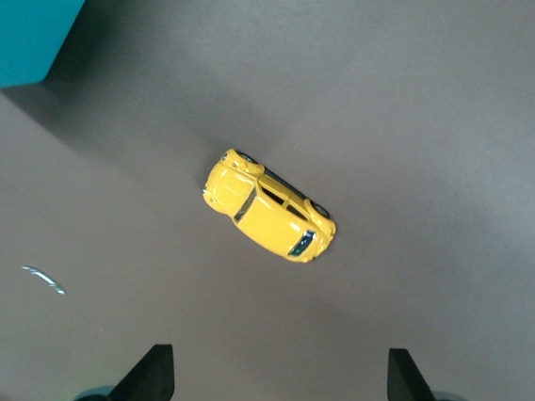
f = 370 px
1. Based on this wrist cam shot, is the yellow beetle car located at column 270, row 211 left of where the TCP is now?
yes
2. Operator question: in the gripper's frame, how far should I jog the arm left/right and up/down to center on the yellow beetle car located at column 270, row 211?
left 0.5 in, then up 2.6 in
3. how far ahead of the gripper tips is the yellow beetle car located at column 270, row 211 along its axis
3.9 in
